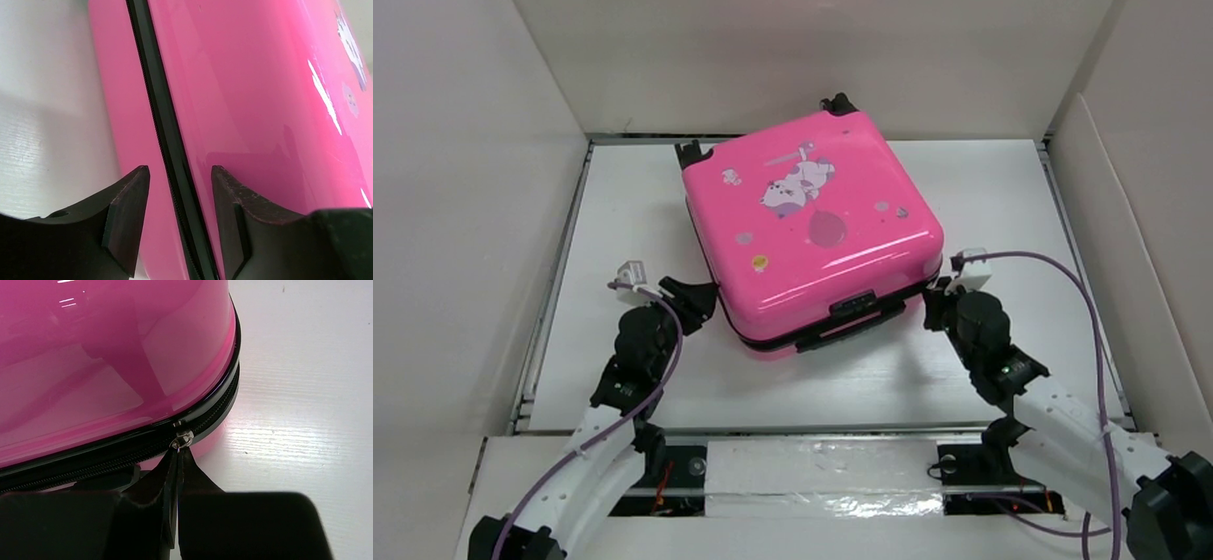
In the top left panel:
d(the pink shell at pixel (252, 98), the spot at pixel (233, 227)) (centimetres) = 8
sensor-to-pink shell at pixel (252, 98) distance (centimetres) = 13
the spot at pixel (222, 159) depth from viewpoint (centimetres) = 15
the spot at pixel (189, 18) camera distance (centimetres) = 16
the spot at pixel (229, 9) depth value (centimetres) = 14
point-to-point distance the spot at pixel (121, 117)–the spot at pixel (222, 159) (centimetres) = 13
